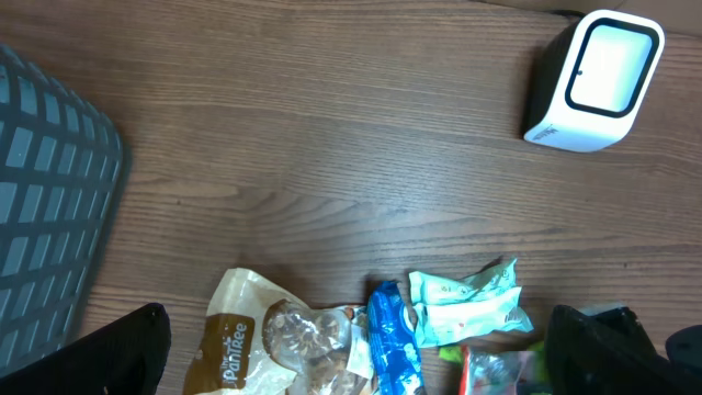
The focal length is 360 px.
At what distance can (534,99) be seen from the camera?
402 mm

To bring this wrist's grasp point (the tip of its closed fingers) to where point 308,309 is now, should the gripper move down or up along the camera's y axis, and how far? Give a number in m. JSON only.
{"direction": "down", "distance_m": 0.080}

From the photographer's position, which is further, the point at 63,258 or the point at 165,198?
the point at 165,198

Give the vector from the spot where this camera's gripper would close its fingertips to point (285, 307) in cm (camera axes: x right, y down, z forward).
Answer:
(-6.6, 7.5, 26.2)

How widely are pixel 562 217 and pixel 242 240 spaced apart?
367 mm

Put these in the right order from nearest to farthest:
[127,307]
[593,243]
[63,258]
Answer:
[63,258] → [127,307] → [593,243]

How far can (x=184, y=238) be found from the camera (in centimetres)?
38.8

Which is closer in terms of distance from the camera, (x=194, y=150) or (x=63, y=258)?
(x=63, y=258)

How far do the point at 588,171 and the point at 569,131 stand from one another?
83 mm

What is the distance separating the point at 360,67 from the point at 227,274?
0.883 ft

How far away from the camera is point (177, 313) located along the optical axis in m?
0.383

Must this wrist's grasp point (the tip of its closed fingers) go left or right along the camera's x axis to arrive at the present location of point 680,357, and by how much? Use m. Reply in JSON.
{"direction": "right", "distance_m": 0.206}

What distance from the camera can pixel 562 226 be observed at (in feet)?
1.353

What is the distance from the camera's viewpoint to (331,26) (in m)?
0.412

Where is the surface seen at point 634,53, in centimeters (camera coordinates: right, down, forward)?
(27.3, -14.1, 34.1)

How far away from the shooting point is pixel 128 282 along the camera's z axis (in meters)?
0.382

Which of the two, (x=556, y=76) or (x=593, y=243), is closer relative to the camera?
(x=556, y=76)

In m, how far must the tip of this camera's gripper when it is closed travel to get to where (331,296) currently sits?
0.308

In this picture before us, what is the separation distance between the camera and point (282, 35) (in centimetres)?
40.8

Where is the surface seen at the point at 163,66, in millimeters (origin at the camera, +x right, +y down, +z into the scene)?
(-212, -149, 398)

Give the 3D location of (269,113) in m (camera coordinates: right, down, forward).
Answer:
(-0.094, -0.096, 0.401)

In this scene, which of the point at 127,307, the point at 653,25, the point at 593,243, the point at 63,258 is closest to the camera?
the point at 63,258

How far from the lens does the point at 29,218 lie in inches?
9.70

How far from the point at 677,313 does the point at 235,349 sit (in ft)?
1.638

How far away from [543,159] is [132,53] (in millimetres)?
487

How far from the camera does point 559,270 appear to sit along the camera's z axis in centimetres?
40.9

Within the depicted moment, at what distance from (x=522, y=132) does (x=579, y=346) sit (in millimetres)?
386
